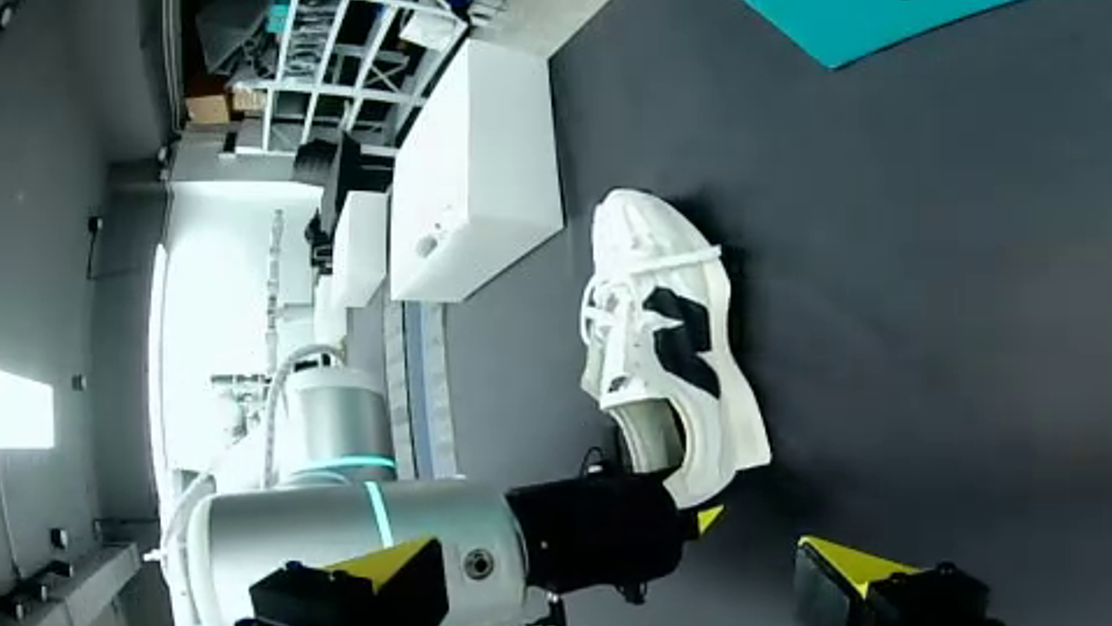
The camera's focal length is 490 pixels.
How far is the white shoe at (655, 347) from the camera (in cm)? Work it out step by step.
Physical span ≈ 12.4 cm
Edge pixels: (586, 364), (726, 330)
Span in the image = sqrt((726 - 586)^2 + (364 - 330)^2) = 144 px
Depth = focal length * physical span / span in the image = 490 * 12.4 / 144 = 42.2 cm
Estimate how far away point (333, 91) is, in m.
3.029
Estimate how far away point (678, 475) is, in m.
0.363
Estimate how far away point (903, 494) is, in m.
0.311
